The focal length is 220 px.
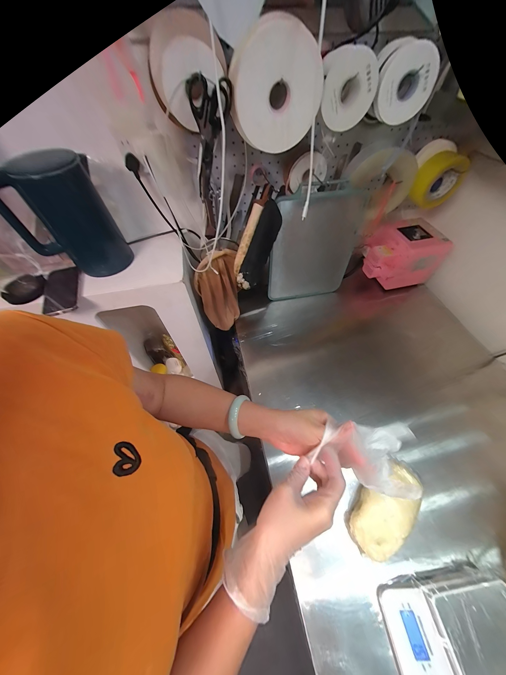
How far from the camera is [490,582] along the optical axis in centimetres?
40.6

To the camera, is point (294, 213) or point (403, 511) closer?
point (403, 511)

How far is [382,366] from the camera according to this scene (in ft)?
3.189

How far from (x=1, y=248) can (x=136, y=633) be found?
2.646 feet

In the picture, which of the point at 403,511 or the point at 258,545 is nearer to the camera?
the point at 258,545

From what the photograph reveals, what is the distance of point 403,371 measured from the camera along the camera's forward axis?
2.925 ft

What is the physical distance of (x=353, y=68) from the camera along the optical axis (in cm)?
37.3

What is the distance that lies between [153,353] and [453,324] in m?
1.245

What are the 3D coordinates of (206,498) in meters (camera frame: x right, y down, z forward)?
(-0.068, 0.237, 0.322)

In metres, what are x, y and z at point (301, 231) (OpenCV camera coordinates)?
(0.143, -0.309, 0.641)

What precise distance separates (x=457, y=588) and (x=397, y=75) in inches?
37.46

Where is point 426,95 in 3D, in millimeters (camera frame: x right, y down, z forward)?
(340, -473, 429)

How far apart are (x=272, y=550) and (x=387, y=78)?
0.747 metres

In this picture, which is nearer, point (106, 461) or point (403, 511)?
point (106, 461)

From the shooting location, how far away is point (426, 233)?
0.777 meters

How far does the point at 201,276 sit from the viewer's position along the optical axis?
2.238ft

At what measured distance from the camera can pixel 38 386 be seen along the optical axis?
161mm

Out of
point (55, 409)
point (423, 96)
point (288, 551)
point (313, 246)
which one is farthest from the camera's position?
point (313, 246)

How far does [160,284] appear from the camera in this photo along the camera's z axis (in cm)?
58.8

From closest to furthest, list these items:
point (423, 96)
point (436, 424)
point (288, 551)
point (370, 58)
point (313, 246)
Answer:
point (288, 551) < point (370, 58) < point (423, 96) < point (313, 246) < point (436, 424)

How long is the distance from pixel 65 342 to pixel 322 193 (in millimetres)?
685

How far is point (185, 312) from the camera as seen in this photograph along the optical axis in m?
0.741

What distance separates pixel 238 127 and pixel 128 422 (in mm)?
542
